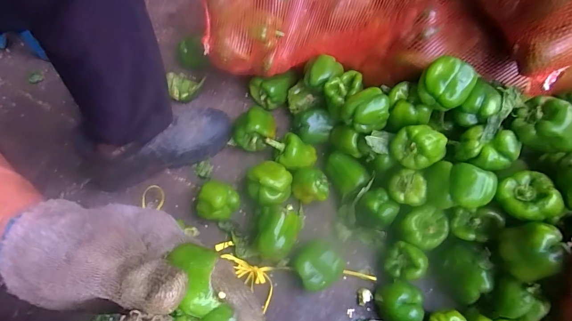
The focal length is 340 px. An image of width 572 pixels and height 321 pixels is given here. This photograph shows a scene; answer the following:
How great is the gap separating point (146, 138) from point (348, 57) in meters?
0.406

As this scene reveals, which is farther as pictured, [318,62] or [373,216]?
[318,62]

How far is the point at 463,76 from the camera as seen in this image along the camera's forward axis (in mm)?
497

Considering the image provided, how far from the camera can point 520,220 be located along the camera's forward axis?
1.660 ft

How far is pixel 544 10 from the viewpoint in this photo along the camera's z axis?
447 mm

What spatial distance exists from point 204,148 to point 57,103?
360 mm

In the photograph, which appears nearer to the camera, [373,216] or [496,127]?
[496,127]

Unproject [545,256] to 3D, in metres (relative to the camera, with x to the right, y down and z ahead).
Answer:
(0.352, 0.130, 0.459)

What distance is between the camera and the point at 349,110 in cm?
58.4

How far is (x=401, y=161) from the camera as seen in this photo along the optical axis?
566 millimetres

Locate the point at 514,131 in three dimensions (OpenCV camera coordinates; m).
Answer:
(0.345, -0.044, 0.512)

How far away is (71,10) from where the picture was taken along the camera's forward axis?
14.88 inches

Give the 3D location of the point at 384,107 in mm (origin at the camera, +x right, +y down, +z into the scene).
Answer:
(165, -89, 568)

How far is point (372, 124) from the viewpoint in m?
0.593

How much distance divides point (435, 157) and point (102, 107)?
512mm

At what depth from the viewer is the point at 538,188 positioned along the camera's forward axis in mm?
491

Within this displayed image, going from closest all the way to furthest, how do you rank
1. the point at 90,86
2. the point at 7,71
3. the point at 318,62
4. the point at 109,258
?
the point at 109,258
the point at 90,86
the point at 318,62
the point at 7,71

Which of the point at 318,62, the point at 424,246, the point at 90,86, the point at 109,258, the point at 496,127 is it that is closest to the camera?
the point at 109,258

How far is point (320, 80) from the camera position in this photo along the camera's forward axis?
65.8cm

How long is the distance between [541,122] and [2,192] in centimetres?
61.2

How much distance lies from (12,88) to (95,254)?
2.560 ft

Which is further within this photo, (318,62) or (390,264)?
(318,62)

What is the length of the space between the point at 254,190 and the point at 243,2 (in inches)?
13.96
